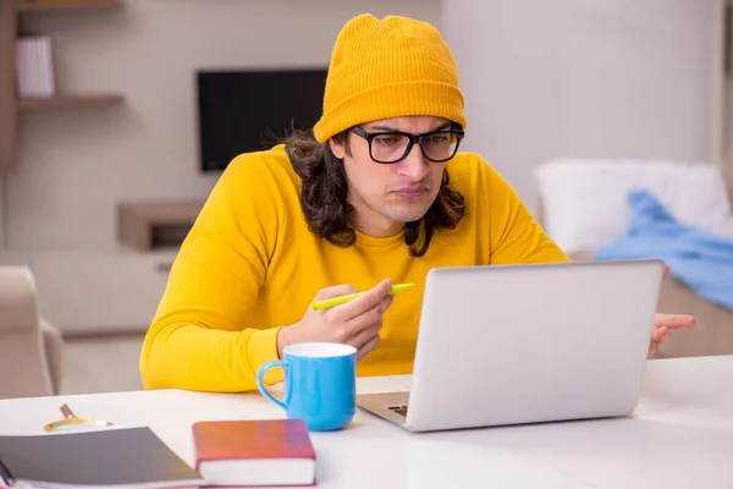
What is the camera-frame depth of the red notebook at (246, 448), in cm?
210.4
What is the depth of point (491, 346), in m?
2.287
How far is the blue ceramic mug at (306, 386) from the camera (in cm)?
228.5
